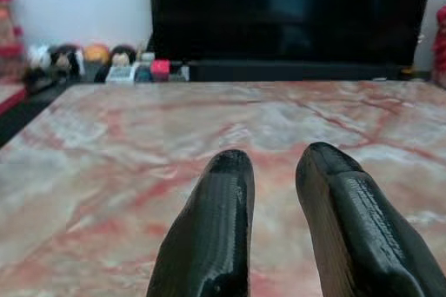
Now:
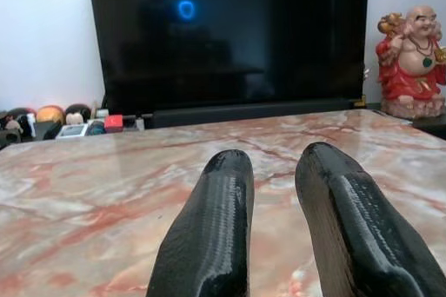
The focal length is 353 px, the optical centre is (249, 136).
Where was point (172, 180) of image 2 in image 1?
[239, 140]
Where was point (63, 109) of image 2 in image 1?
[110, 49]
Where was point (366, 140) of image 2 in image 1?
[429, 118]
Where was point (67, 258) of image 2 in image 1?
[156, 209]
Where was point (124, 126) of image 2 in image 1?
[170, 72]
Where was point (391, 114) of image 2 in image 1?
[442, 86]
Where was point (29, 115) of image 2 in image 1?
[78, 52]
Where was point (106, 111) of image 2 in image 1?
[152, 55]
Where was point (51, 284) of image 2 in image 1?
[147, 233]
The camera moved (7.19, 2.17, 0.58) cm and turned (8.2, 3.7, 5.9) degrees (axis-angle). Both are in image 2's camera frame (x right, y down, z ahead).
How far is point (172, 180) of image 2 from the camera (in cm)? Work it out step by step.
Match in image 1: (239, 140)
Lens distortion: small
Without the rotation = (239, 140) rotated by (-8.2, -3.7, -5.9) degrees = (219, 193)
Disparity in x = 219 - 172 = 47 px
Pixels from centre = 219 - 249 = -30 px
Depth = (focal length * move right - pixels from centre * move ahead) / disparity = (353 * 7.19 - (-30) * 0.58) / 47 = (2538.07 - (-17.4)) / 47 = 2555.47 / 47 = 54.4 cm
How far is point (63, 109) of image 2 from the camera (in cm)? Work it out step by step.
Match in image 1: (110, 49)
Lens distortion: small
Without the rotation = (110, 49) rotated by (-8.2, -3.7, -5.9) degrees = (81, 115)
Disparity in x = 81 - 63 = 18 px
Pixels from centre = 81 - 249 = -168 px
Depth = (focal length * move right - pixels from centre * move ahead) / disparity = (353 * 7.19 - (-168) * 0.58) / 18 = (2538.07 - (-97.44)) / 18 = 2635.51 / 18 = 146.4 cm
